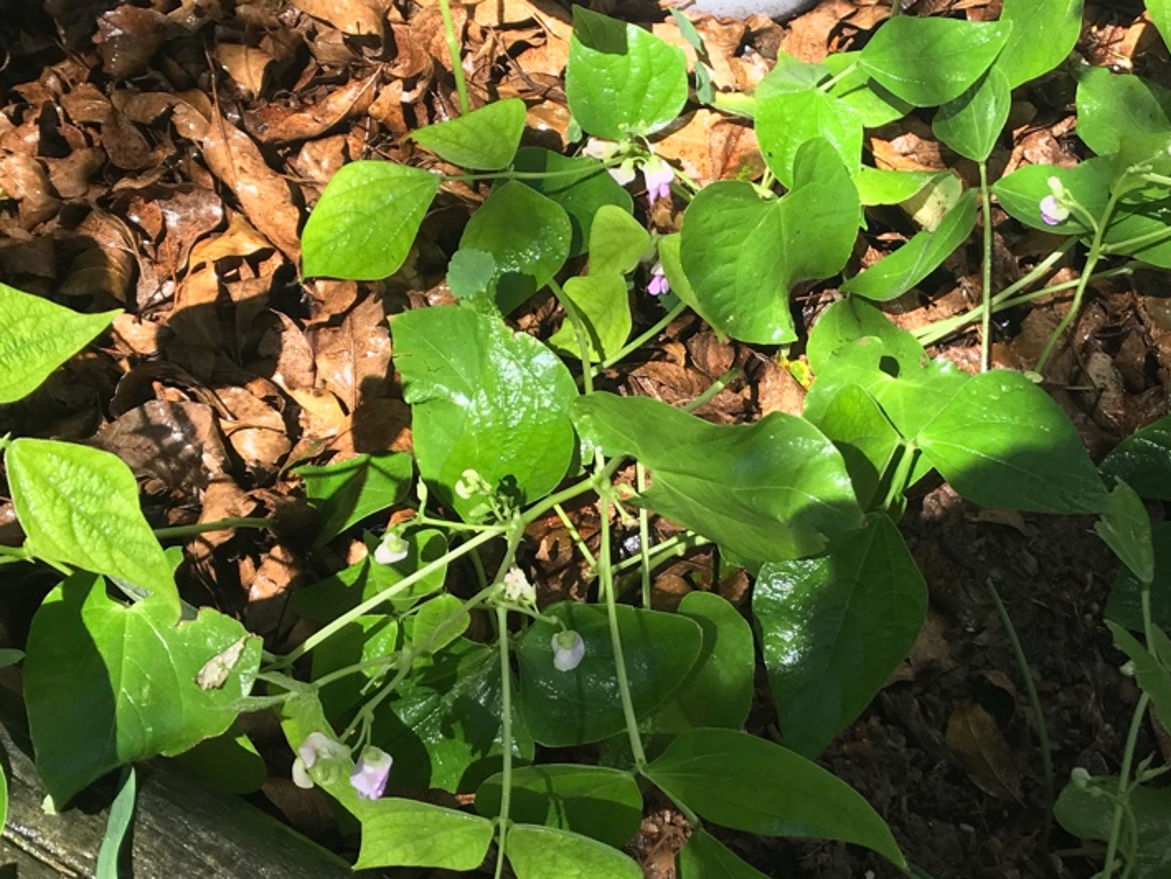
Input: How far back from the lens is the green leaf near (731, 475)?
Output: 61.0cm.
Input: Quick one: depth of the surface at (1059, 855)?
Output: 67.9cm.
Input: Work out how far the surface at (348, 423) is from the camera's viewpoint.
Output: 73.8cm.
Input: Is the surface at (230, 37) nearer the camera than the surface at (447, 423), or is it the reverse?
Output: The surface at (447, 423).
